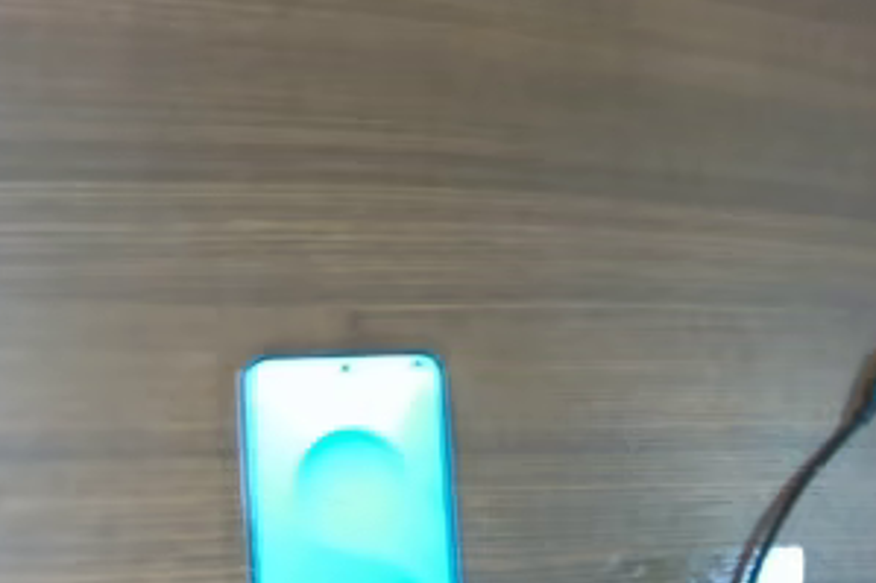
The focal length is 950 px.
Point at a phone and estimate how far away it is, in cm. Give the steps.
Pixel: (350, 487)
Endpoints: (252, 581), (459, 568)
Span in pixels = √((459 − 252)² + (581 − 568)²) = 207 px
Actual span ≈ 7.0 cm
Depth = focal length × actual span ÷ span in pixels = 950 × 7.0 ÷ 207 = 32.1 cm
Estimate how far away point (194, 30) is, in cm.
33.1
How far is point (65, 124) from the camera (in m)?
0.313
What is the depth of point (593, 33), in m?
0.384
